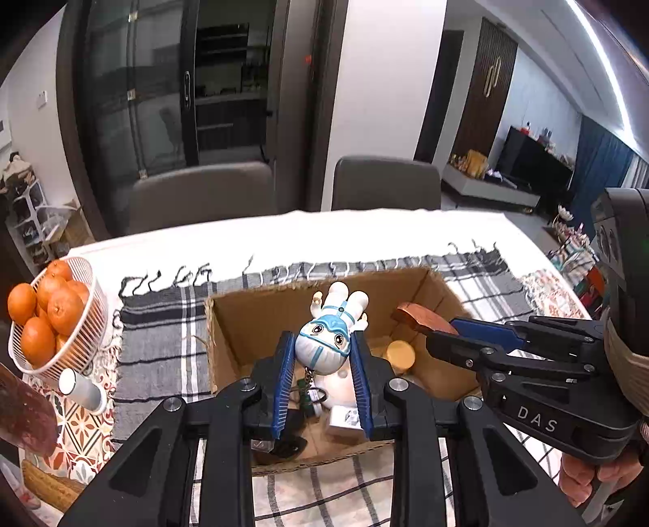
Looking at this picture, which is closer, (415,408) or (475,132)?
(415,408)

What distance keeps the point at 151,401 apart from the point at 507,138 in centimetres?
368.9

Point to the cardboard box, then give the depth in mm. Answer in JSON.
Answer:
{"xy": [227, 324], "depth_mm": 231}

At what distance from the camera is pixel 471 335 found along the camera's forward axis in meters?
0.15

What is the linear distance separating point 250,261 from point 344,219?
25.2cm

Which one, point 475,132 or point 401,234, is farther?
point 475,132

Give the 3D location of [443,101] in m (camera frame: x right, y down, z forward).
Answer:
(1.413, -2.014, 2.114)

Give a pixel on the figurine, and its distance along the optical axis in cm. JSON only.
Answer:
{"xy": [331, 341], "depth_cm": 11.0}

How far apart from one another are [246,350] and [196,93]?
3.43 m

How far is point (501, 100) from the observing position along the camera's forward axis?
1.75m

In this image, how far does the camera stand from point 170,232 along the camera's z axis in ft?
1.60

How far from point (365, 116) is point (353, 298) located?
1382mm

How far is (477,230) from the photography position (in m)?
0.64

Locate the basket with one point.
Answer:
(81, 324)

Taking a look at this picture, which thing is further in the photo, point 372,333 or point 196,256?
point 196,256

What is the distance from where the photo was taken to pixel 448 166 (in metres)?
2.35

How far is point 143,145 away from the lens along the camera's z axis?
99.3 cm

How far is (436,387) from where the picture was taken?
264 millimetres

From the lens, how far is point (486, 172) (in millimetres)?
2210

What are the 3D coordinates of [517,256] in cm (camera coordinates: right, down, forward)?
(59.5, -5.9, 58.4)
